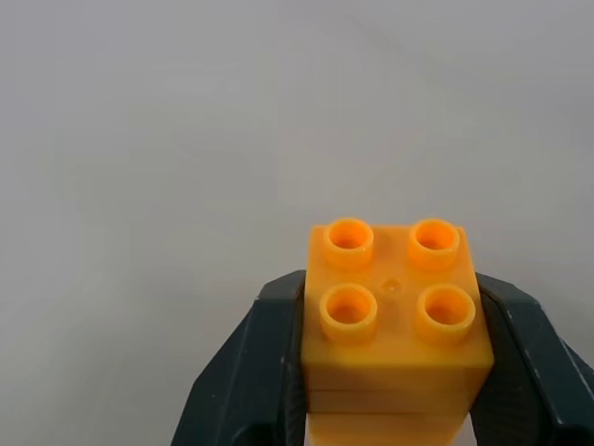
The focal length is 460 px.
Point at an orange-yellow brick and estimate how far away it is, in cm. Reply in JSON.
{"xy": [397, 328], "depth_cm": 7.7}
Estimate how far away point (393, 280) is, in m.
0.084
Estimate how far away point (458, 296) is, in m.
0.077
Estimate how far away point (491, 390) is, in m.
0.075
